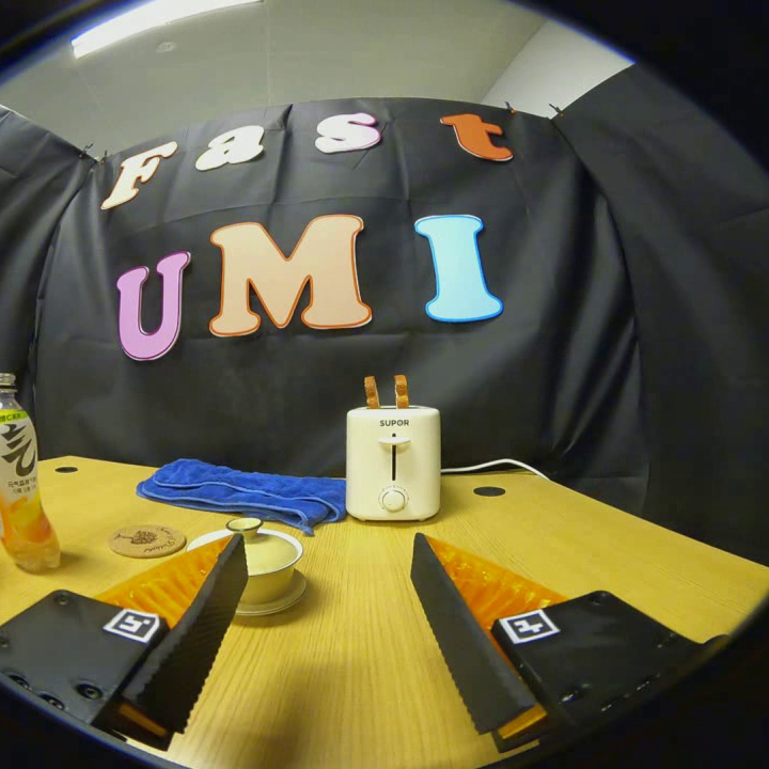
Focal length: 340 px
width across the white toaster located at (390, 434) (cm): 13.1
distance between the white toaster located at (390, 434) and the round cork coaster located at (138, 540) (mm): 365
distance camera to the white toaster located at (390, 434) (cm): 44.7
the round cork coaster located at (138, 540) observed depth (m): 0.335
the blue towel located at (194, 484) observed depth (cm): 53.3
